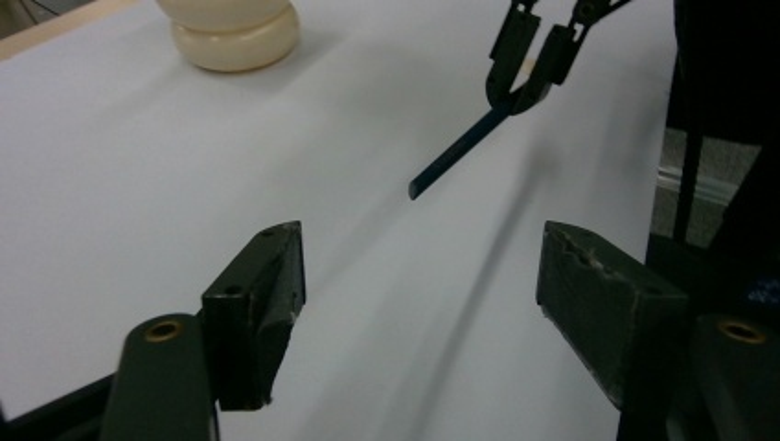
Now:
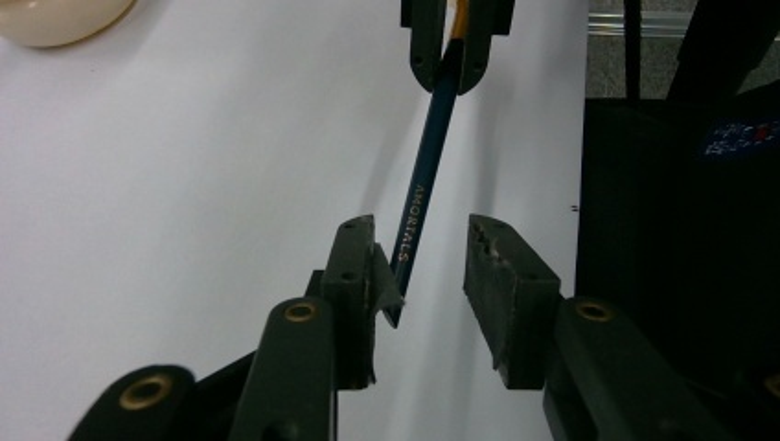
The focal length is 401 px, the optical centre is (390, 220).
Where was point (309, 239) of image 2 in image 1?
[399, 273]
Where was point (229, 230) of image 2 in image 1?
[331, 247]
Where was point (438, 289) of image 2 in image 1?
[505, 343]
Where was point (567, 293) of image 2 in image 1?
hidden
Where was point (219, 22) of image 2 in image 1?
[353, 86]
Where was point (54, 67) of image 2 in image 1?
[212, 85]
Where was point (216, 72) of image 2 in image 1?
[343, 122]
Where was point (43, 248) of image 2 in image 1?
[172, 220]
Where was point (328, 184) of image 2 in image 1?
[422, 233]
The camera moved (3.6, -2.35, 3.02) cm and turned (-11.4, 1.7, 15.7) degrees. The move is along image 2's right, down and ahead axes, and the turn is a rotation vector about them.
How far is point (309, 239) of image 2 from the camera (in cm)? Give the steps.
Match in image 1: (399, 273)
Lens distortion: small
Without the rotation = (399, 273) rotated by (11.4, -1.7, -15.7) degrees = (390, 191)
Parallax in x = 390 - 309 = 81 px
Pixels from centre = 390 - 390 = 0 px
Depth = (focal length * move right - pixels from centre * move ahead) / parallax = (401 * 3.6 - 0 * 3.02) / 81 = (1443.6 - 0) / 81 = 1443.6 / 81 = 17.8 cm
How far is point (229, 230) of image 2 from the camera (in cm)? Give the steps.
Match in image 1: (331, 247)
Lens distortion: small
Without the rotation = (331, 247) rotated by (11.4, -1.7, -15.7) degrees = (317, 185)
Parallax in x = 317 - 229 = 88 px
Pixels from centre = 317 - 390 = -73 px
Depth = (focal length * move right - pixels from centre * move ahead) / parallax = (401 * 3.6 - (-73) * 3.02) / 88 = (1443.6 - (-220.46)) / 88 = 1664.06 / 88 = 18.9 cm
